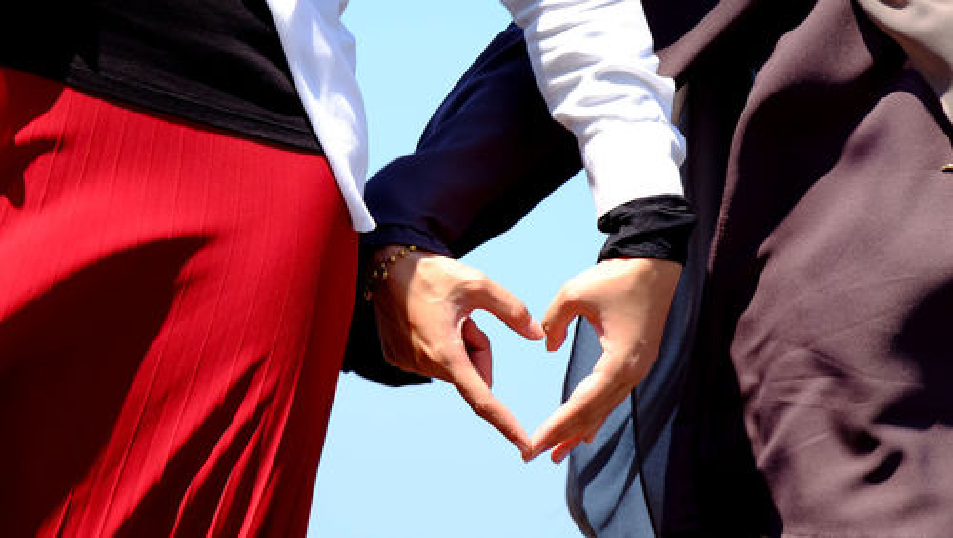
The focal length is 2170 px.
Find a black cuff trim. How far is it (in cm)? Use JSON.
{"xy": [648, 229], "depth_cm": 168.3}
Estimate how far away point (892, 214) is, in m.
1.835
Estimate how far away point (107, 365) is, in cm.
142.7
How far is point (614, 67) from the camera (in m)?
1.701
